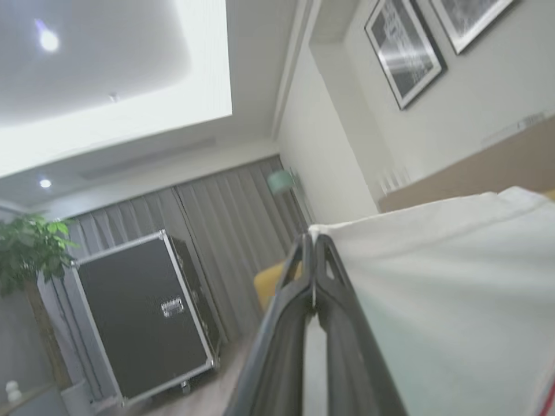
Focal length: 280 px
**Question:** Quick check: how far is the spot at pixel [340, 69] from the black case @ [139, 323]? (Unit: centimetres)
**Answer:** Estimated: 244.4 cm.

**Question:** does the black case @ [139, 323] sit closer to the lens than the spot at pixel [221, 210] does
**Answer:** Yes

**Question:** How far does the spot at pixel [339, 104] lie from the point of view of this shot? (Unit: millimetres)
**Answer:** I'd say 2005 mm.

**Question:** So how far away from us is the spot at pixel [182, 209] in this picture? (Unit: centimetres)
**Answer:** Approximately 356.7 cm.

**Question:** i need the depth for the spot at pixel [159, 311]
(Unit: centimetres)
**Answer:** 227.5 cm from the camera.

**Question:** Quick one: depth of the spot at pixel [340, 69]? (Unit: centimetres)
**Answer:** About 206.1 cm from the camera.

